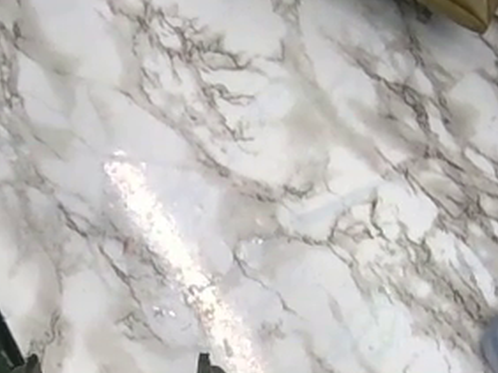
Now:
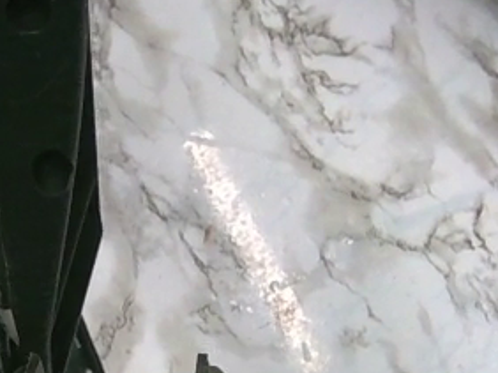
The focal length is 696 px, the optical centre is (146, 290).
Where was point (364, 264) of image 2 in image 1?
[275, 260]
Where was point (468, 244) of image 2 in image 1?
[367, 234]
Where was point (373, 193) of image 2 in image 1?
[277, 194]
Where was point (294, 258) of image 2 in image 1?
[209, 261]
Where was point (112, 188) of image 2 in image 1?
[30, 209]
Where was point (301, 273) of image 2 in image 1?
[217, 274]
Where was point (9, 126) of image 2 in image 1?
moved
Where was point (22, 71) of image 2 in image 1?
moved
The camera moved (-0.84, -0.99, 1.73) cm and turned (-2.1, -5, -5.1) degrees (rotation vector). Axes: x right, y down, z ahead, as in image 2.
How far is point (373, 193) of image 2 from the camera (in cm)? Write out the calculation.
Same point in image 1: (277, 194)
Lens distortion: small
With the camera's turn undone = (277, 194) rotated by (2.1, 5, 5.1) degrees = (351, 181)
Parallax in x = 351 − 373 = -22 px
Pixels from centre = 351 − 146 = 205 px
Depth = (focal length × move right − pixels from centre × move ahead) / parallax = (696 × (-0.84) − 205 × 1.73) / (-22) = (-584.64 − 354.65) / (-22) = -939.29 / (-22) = 42.7 cm
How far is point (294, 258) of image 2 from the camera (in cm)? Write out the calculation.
Same point in image 1: (209, 261)
Lens distortion: small
With the camera's turn undone = (209, 261) rotated by (2.1, 5, 5.1) degrees = (275, 243)
Parallax in x = 275 − 294 = -19 px
Pixels from centre = 275 − 146 = 129 px
Depth = (focal length × move right − pixels from centre × move ahead) / parallax = (696 × (-0.84) − 129 × 1.73) / (-19) = (-584.64 − 223.17) / (-19) = -807.81 / (-19) = 42.5 cm
